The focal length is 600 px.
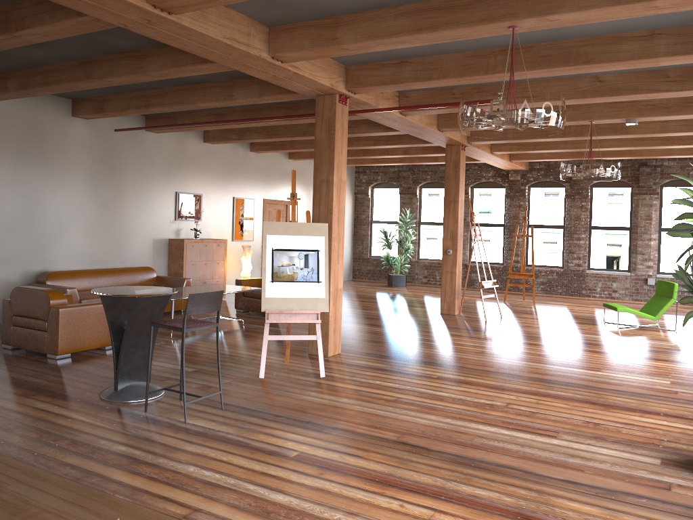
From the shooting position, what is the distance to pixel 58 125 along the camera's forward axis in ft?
30.2

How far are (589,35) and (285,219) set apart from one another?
976 centimetres

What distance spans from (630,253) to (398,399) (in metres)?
10.6

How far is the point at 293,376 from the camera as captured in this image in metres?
6.07

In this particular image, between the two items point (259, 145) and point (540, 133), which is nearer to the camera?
point (540, 133)

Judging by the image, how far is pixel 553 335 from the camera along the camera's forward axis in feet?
29.6

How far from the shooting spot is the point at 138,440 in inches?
164

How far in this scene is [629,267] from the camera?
1397 centimetres

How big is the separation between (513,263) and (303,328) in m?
7.88

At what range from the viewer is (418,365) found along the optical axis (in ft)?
22.2

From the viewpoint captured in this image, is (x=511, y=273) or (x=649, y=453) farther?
(x=511, y=273)

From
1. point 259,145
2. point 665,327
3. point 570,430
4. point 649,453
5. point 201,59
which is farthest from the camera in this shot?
point 259,145

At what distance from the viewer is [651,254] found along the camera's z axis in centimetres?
1361

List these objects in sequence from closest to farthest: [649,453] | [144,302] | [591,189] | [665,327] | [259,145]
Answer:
[649,453], [144,302], [665,327], [259,145], [591,189]

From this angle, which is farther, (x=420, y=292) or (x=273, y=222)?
(x=420, y=292)

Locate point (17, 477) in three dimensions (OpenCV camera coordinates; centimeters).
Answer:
(-124, 92, 225)

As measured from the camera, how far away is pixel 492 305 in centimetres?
1244

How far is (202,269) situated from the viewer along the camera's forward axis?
451 inches

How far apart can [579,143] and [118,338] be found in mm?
9092

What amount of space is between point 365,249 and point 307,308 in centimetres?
1112

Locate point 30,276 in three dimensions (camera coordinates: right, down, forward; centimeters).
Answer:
(-468, 66, 889)

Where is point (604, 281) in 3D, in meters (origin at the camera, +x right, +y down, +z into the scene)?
(6.06, 1.15, 14.08)

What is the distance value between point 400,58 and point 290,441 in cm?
420
